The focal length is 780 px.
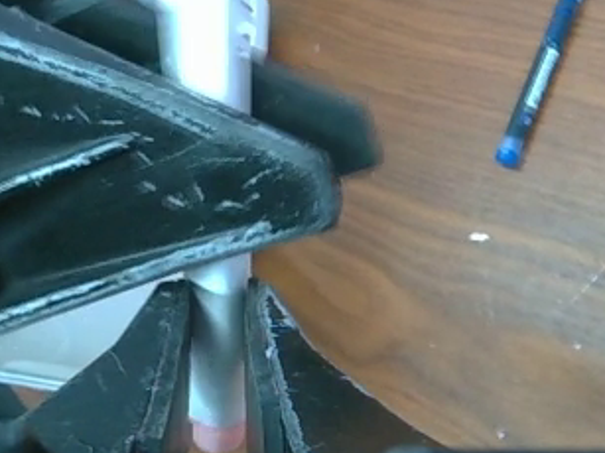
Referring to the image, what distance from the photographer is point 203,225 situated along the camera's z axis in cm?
12.6

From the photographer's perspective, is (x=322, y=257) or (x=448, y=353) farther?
(x=322, y=257)

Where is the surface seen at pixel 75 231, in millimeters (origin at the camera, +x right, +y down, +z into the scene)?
(-40, 1, 134)

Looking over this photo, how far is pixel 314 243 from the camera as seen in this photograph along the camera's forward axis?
0.420 meters

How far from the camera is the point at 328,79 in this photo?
45.8 centimetres

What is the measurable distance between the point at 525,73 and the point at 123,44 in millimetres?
281

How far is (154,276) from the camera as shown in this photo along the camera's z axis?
133 mm

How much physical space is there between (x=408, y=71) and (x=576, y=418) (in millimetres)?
200

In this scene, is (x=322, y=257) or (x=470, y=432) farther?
(x=322, y=257)

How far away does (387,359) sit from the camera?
369mm

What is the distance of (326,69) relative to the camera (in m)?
0.462

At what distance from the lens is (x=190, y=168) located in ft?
0.403

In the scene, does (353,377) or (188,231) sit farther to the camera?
(353,377)

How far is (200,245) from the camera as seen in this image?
0.419 feet

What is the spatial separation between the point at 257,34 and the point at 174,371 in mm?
403

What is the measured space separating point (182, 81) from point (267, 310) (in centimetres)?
4.1

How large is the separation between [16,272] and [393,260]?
26.5cm

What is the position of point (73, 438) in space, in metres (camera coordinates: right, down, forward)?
(-0.022, 0.021, 0.074)

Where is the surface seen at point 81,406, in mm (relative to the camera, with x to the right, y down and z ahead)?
(-25, 20, 85)

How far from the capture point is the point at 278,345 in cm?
10.8

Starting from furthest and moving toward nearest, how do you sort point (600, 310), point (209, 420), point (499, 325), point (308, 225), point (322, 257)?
1. point (322, 257)
2. point (499, 325)
3. point (600, 310)
4. point (209, 420)
5. point (308, 225)

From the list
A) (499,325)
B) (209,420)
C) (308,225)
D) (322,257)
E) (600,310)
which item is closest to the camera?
(308,225)

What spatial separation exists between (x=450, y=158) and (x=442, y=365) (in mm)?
102
